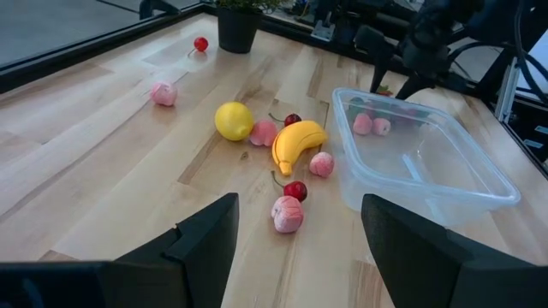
1. How far does the hand need to go straight ahead to be even with the yellow banana? Give it in centimeters. No need to be exact.
Around 27 cm to go.
2. How far do I need to slide sideways to line up with the lemon? Give it in centimeters. No need to be exact.
Approximately 7 cm left.
3. How far forward must the end effector still travel before its fingertips draw level with the lemon? Give it in centimeters. No need to be exact.
About 28 cm.
4. pointing line of jaws within 3 cm of the yellow banana
Write 1 for yes and 0 for no.
0
